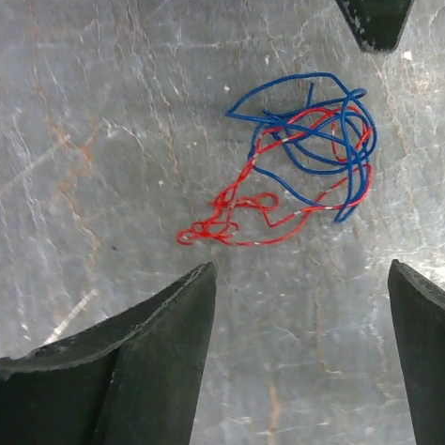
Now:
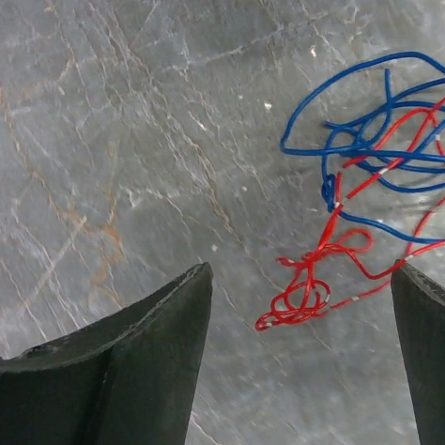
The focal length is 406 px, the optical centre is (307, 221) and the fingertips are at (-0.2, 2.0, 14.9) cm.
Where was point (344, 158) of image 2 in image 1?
[271, 139]
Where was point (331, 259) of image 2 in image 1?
[245, 212]
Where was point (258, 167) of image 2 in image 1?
[209, 130]
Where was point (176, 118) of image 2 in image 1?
[159, 80]
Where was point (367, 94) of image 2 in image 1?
[297, 98]
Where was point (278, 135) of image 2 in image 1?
[228, 109]
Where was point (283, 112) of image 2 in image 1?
[236, 95]
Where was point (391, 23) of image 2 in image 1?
[324, 55]
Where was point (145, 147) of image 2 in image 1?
[130, 95]
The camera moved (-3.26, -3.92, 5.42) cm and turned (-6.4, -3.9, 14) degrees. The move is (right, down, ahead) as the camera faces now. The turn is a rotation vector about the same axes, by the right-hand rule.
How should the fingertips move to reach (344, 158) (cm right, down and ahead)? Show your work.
In image 1: (271, 139)
Lens distortion: small
Without the rotation = (271, 139) rotated by (6.4, 3.9, -14) degrees = (273, 100)
Shift in x = 273 - 344 = -71 px
Pixels from centre = 273 - 307 = -34 px
Depth = (focal length · move right - pixels from centre · move ahead) / shift = (406 · (-3.26) - (-34) · 5.42) / (-71) = (-1323.56 - (-184.28)) / (-71) = -1139.28 / (-71) = 16.0 cm
Right of the camera = (x - centre x) · depth / focal length = (344 - 307) · 16.0 / 406 = 1.5 cm
Down from the camera = (y - centre y) · depth / focal length = (158 - 221) · 16.0 / 406 = -2.5 cm
Offset = (right, down, depth) - fingertips = (1.5, -2.5, 16.0) - (-0.2, 2.0, 14.9) = (1.7, -4.5, 1.1) cm
Is that point where the fingertips would close? no
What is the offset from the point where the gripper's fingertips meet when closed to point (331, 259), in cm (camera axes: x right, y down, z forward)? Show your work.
In image 1: (245, 212)
Lens distortion: small
Without the rotation = (245, 212) rotated by (6.4, 3.9, -14) degrees = (267, 179)
Shift in y = 179 - 259 = -80 px
Pixels from centre = 179 - 221 = -42 px
Depth = (focal length · move down - pixels from centre · move ahead) / shift = (406 · (-3.92) - (-42) · 5.42) / (-80) = (-1591.52 - (-227.64)) / (-80) = -1363.88 / (-80) = 17.0 cm
Right of the camera = (x - centre x) · depth / focal length = (331 - 307) · 17.0 / 406 = 1.0 cm
Down from the camera = (y - centre y) · depth / focal length = (259 - 221) · 17.0 / 406 = 1.6 cm
Offset = (right, down, depth) - fingertips = (1.0, 1.6, 17.0) - (-0.2, 2.0, 14.9) = (1.2, -0.4, 2.1) cm
Is that point where the fingertips would close? no
